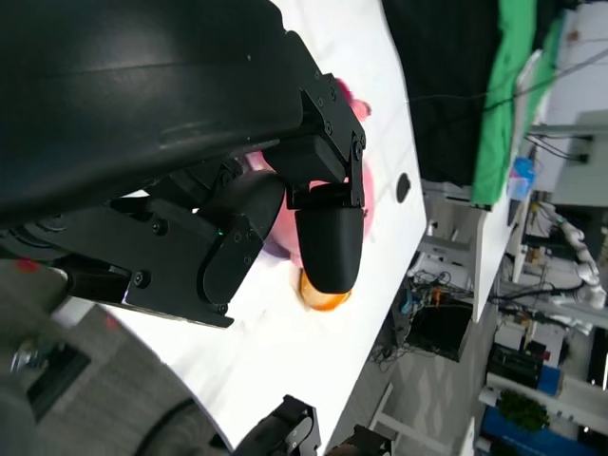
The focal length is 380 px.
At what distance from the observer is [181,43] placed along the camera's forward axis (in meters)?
0.067

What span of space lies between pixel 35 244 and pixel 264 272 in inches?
14.50

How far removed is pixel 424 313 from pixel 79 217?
325.3cm

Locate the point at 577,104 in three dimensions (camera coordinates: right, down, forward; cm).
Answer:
(128.9, -59.3, 179.4)

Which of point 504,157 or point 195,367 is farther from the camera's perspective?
point 504,157

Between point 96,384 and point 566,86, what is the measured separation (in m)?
2.259

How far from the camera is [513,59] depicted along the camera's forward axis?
86.6 cm

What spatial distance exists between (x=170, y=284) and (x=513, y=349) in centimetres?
732.6

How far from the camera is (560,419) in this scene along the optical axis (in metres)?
5.706

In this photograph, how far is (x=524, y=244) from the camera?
9.661 ft

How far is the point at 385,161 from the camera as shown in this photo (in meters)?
0.650

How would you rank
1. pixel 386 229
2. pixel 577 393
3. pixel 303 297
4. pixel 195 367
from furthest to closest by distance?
pixel 577 393 → pixel 386 229 → pixel 303 297 → pixel 195 367

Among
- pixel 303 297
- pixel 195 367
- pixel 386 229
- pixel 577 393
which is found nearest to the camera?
pixel 195 367

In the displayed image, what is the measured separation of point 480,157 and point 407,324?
91.7 cm

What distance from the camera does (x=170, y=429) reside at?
129.7cm

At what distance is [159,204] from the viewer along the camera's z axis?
3.54 inches

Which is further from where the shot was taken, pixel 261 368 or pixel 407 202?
pixel 407 202

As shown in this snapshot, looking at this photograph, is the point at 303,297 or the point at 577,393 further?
the point at 577,393

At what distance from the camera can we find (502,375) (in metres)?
6.258

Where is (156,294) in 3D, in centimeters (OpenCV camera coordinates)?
(-3.6, 1.5, 8.8)

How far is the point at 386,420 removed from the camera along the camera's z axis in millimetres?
3157

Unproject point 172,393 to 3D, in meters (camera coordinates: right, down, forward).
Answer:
(-0.470, 0.570, 1.286)

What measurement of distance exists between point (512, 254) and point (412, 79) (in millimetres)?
2505
